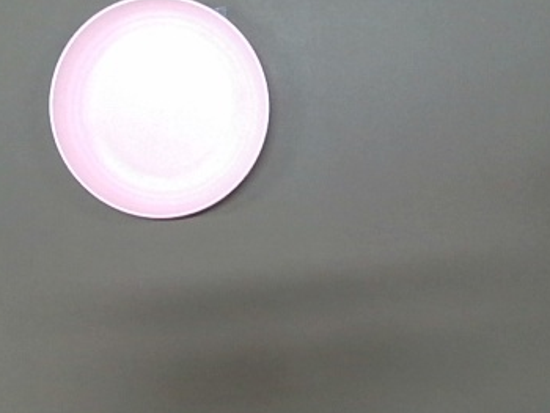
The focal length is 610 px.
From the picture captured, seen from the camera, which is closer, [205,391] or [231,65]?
[231,65]

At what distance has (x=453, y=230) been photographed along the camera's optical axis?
57.8 centimetres

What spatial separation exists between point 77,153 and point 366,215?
274 mm

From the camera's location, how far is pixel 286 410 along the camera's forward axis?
23.47 inches

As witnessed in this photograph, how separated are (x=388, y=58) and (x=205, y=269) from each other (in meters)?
0.260

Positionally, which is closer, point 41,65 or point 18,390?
point 41,65

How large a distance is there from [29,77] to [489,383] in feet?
1.729

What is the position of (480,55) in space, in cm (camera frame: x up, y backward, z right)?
(13.7, -56.0, 18.6)

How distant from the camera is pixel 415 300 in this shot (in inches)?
23.04

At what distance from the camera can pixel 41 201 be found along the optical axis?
0.573 m

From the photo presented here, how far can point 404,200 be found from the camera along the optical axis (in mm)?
575

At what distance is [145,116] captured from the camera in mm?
559

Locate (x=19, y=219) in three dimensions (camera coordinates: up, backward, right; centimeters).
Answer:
(-1.2, -57.5, -24.6)

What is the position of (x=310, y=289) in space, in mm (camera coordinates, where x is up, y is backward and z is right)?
(-79, -583, 33)

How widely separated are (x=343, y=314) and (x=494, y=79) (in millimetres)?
259

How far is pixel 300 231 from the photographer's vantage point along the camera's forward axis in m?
0.577

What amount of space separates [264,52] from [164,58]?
0.302 feet

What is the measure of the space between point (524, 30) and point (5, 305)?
1.813ft

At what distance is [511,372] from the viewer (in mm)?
594

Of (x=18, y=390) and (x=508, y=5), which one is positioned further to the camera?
(x=18, y=390)

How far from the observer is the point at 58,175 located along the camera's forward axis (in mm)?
570
